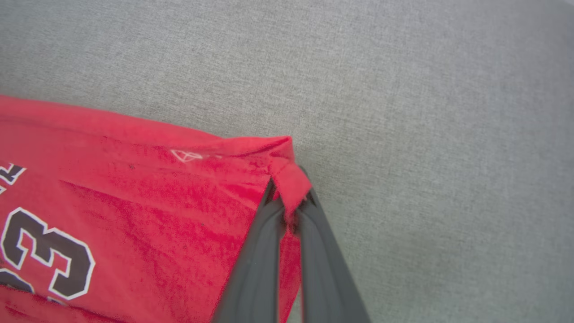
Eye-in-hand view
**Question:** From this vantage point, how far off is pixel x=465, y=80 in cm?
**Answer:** 18.2

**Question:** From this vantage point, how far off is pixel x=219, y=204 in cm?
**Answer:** 15.5

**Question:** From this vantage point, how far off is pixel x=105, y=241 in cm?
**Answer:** 15.3

